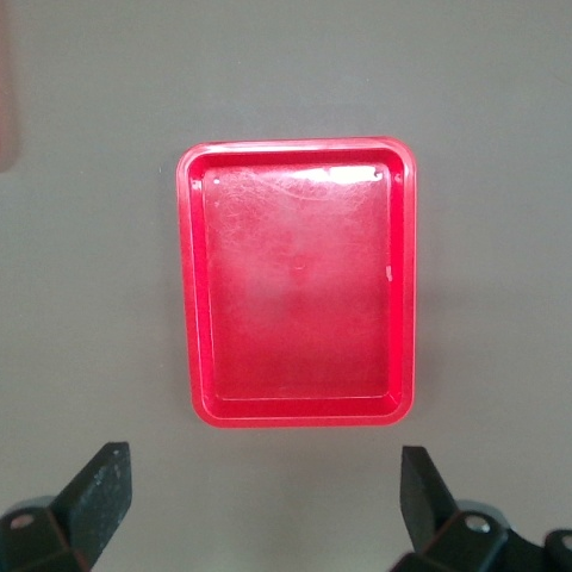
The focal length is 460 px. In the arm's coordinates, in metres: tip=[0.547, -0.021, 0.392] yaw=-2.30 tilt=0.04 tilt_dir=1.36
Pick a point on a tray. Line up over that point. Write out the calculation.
Tray: at (298, 286)
Spot straight below the gripper: (300, 292)
Error right in the image ~ -0.002 m
Error up in the image ~ 0.007 m
Image right, in the arm's axes = (cos(yaw), sin(yaw)) = (cos(-2.30), sin(-2.30)) = (-0.666, -0.746)
Image up, in the arm's axes = (-sin(yaw), cos(yaw)) = (0.746, -0.666)
Move = error right * image right + error up * image up = -0.002 * (-0.666, -0.746) + 0.007 * (0.746, -0.666) = (0.007, -0.003) m
Goal = tip + move = (0.547, -0.021) + (0.007, -0.003) = (0.554, -0.024) m
Distance to move = sqrt(0.007**2 + (-0.003)**2) = 0.008 m
Lined up before the move (within 0.02 m)? 0.008 < 0.02, so yes
